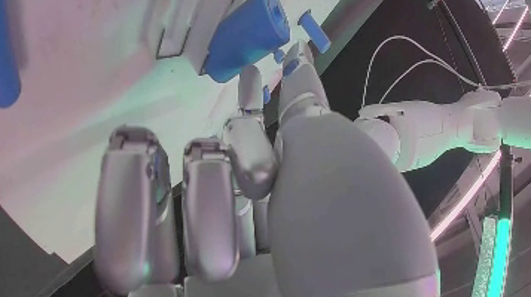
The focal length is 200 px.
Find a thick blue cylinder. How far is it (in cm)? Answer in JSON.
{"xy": [258, 28], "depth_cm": 10.8}
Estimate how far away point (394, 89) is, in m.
0.686
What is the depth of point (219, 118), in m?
0.267
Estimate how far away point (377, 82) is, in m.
0.695
